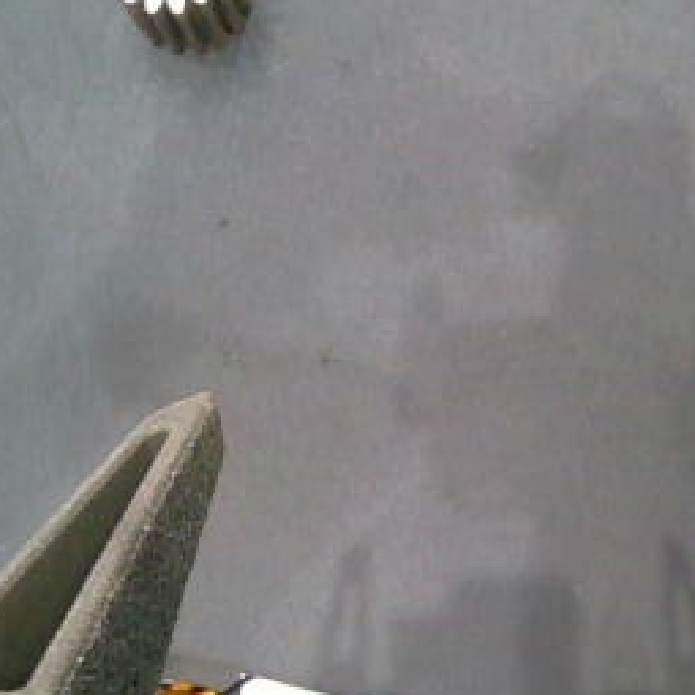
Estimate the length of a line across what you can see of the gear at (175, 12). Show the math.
Actual size ~ 3.8 cm
Edges: (129, 12), (249, 12)
Apparent size = 249 - 129 = 120 px
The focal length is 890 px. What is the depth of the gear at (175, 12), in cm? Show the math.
Depth = focal length * actual size / apparent size = 890 * 3.8 / 120 = 28.2 cm
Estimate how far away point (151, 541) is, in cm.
10.0
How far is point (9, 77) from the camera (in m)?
0.303
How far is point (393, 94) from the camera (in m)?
0.301
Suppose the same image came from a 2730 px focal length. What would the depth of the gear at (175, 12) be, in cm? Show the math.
Depth = focal length * actual size / apparent size = 2730 * 3.8 / 120 = 86.5 cm
